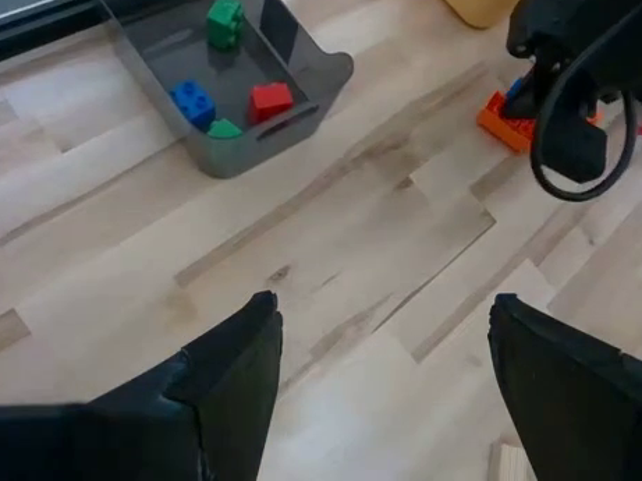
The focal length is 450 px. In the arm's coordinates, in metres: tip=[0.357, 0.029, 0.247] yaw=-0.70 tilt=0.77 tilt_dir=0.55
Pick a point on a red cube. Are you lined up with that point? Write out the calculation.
Red cube: at (269, 96)
Spot straight below the gripper: (263, 378)
Gap right in the picture ≈ -0.015 m
Gap up in the picture ≈ 0.223 m
Picture right, in the arm's axes = (cos(yaw), sin(yaw)) = (cos(-0.70), sin(-0.70)) = (0.765, -0.644)
Picture up, in the arm's axes = (-sin(yaw), cos(yaw)) = (0.644, 0.765)
Move = gap right × picture right + gap up × picture up = -0.015 × (0.765, -0.644) + 0.223 × (0.644, 0.765) = (0.132, 0.180) m
New position = tip + move = (0.357, 0.029) + (0.132, 0.180) = (0.489, 0.209) m
Length of the move = √(0.132² + 0.180²) = 0.223 m
Lined up (within 0.02 m)? 0.223 ≥ 0.02, so no
